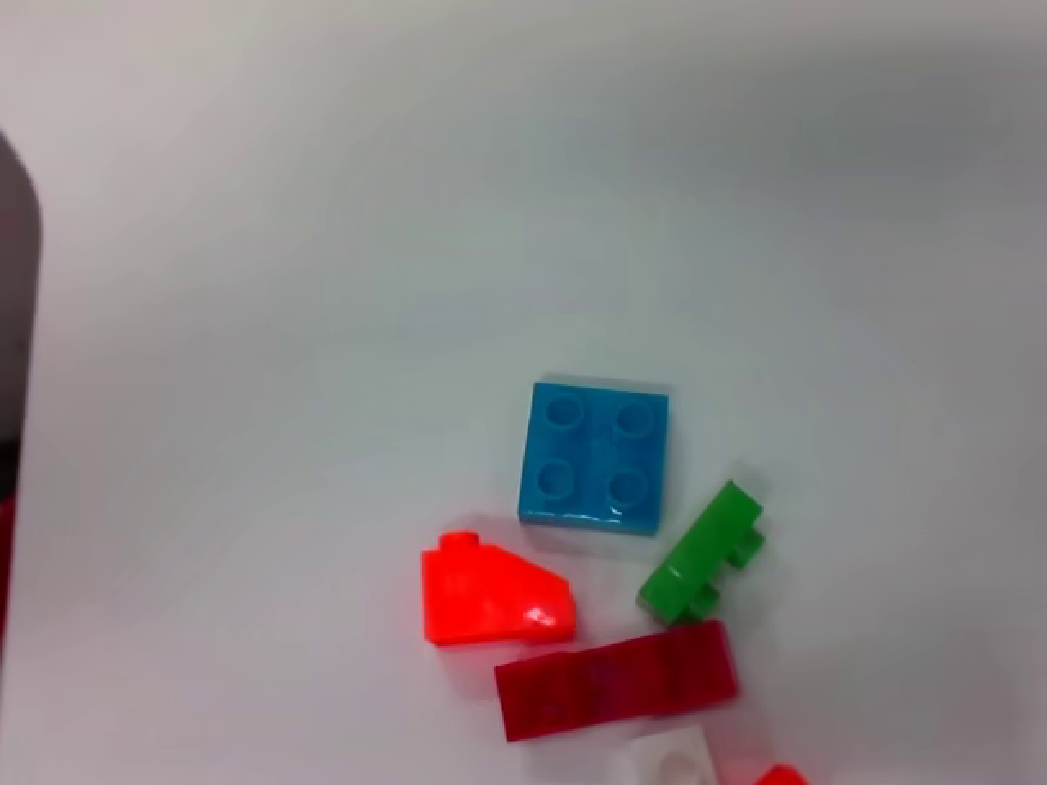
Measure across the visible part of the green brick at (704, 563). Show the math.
Real size ~ 3.2 cm
Opposite edges: (659, 620), (755, 500)
Size in pixels = sqrt((755 - 659)**2 + (620 - 500)**2) = 154 px
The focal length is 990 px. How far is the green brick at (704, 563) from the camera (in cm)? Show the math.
Distance = focal length * real size / size in pixels = 990 * 3.2 / 154 = 20.6 cm
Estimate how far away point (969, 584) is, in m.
0.215
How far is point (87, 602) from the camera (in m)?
0.223
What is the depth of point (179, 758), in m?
0.211
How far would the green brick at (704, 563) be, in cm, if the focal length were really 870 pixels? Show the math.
Distance = focal length * real size / size in pixels = 870 * 3.2 / 154 = 18.1 cm
